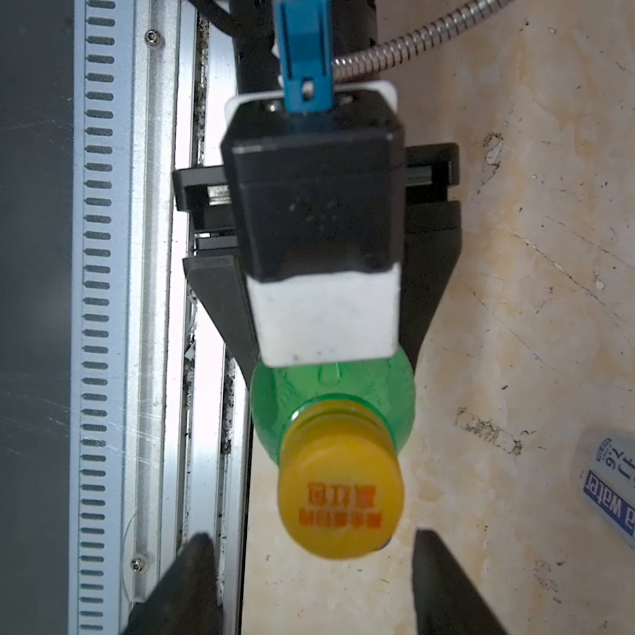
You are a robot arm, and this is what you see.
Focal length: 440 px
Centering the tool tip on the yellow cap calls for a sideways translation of 0.006 m right.
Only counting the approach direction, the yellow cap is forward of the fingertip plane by 0.008 m.
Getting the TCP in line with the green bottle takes 0.004 m right and 0.022 m up.
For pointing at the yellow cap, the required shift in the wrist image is up.
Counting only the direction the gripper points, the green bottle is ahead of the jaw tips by 0.020 m.
